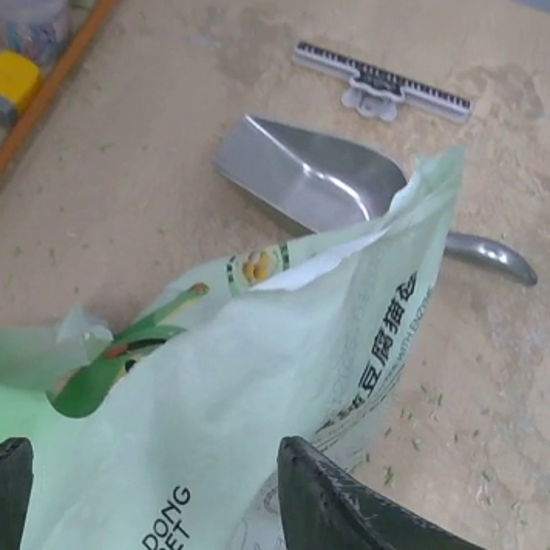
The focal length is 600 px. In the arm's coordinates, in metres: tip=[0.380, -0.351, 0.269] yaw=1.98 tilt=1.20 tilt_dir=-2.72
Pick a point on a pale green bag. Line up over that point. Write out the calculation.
Pale green bag: at (145, 482)
Spot straight below the gripper: (164, 487)
Gap right in the image: about -0.007 m
Gap up in the image: about 0.002 m
Image right, in the arm's axes = (cos(yaw), sin(yaw)) = (cos(1.98), sin(1.98)) = (-0.398, 0.917)
Image up, in the arm's axes = (-sin(yaw), cos(yaw)) = (-0.917, -0.398)
Move = gap right * image right + gap up * image up = -0.007 * (-0.398, 0.917) + 0.002 * (-0.917, -0.398) = (0.001, -0.007) m
New position = tip + move = (0.380, -0.351) + (0.001, -0.007) = (0.381, -0.358) m
Length of the move = sqrt(0.001^2 + (-0.007)^2) = 0.007 m
Lined up to begin with (within 0.02 m)? 0.007 < 0.02, so yes
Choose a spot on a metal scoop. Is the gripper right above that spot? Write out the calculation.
Metal scoop: at (319, 183)
Spot straight below the gripper: (164, 487)
Gap right in the image: about 0.107 m
Gap up in the image: about 0.251 m
Image right, in the arm's axes = (cos(yaw), sin(yaw)) = (cos(1.98), sin(1.98)) = (-0.398, 0.917)
Image up, in the arm's axes = (-sin(yaw), cos(yaw)) = (-0.917, -0.398)
Move = gap right * image right + gap up * image up = 0.107 * (-0.398, 0.917) + 0.251 * (-0.917, -0.398) = (-0.273, -0.002) m
New position = tip + move = (0.380, -0.351) + (-0.273, -0.002) = (0.107, -0.353) m
Length of the move = sqrt((-0.273)^2 + (-0.002)^2) = 0.273 m
Lined up (within 0.02 m)? 0.273 >= 0.02, so no
